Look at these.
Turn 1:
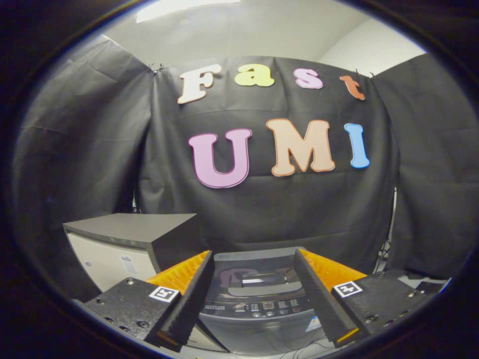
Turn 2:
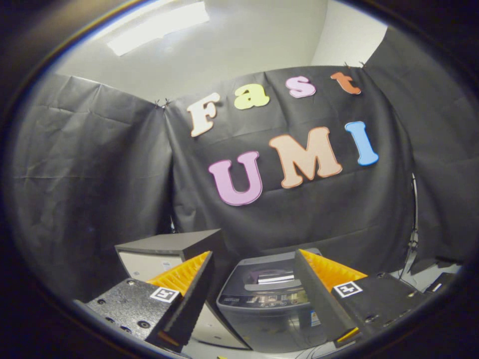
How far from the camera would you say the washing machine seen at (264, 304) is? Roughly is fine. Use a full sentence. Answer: Relative to the camera, the washing machine seen at (264, 304) sits at a depth of 0.29 m.
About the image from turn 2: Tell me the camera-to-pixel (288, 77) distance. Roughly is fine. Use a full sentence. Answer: Pixel (288, 77) lies at roughly 0.82 m from the camera.
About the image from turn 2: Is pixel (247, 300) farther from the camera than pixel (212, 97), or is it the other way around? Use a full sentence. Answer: Between pixel (247, 300) and pixel (212, 97), the greater distance from the camera belongs to pixel (212, 97).
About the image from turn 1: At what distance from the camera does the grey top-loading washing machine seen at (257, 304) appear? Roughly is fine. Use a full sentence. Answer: The grey top-loading washing machine seen at (257, 304) is at a depth of 0.25 m.
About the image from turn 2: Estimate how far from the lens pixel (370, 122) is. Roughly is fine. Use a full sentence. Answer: The estimated depth of pixel (370, 122) from the camera is 0.65 m.
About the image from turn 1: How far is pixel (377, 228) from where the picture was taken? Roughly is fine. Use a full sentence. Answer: The camera sees pixel (377, 228) at a depth of 0.62 m.
